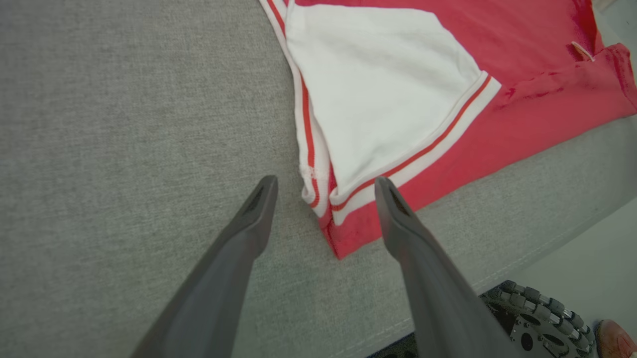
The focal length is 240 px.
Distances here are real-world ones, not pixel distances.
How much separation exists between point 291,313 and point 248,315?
21 mm

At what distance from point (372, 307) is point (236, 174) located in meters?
0.102

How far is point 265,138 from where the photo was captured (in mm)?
131

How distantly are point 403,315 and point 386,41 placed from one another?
168mm

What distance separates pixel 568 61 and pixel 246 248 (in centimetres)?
36.6

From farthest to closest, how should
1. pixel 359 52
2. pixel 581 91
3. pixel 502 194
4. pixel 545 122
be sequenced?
1. pixel 581 91
2. pixel 545 122
3. pixel 502 194
4. pixel 359 52

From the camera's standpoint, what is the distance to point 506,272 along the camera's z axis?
167 mm

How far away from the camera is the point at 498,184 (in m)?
0.178

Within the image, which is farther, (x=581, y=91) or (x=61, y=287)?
(x=581, y=91)

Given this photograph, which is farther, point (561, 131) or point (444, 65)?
point (561, 131)

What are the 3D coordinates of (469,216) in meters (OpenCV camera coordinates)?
(0.103, 0.031, 0.164)

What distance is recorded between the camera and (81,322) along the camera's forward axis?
92 millimetres

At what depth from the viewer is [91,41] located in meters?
0.118

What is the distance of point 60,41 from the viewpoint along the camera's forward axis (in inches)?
4.47

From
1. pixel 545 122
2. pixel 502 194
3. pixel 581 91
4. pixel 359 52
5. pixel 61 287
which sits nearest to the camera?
pixel 61 287

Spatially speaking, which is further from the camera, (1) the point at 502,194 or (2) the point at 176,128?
(1) the point at 502,194

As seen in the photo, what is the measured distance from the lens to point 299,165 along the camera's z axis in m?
0.133

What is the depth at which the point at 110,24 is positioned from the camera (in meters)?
0.123

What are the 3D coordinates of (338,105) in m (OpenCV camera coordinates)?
(0.011, -0.038, 0.139)

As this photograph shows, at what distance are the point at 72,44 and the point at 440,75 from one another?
21.3cm

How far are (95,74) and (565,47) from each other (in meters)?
0.422

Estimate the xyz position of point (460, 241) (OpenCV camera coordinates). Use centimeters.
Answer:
(9.3, 4.7, 15.8)

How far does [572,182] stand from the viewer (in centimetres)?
21.4
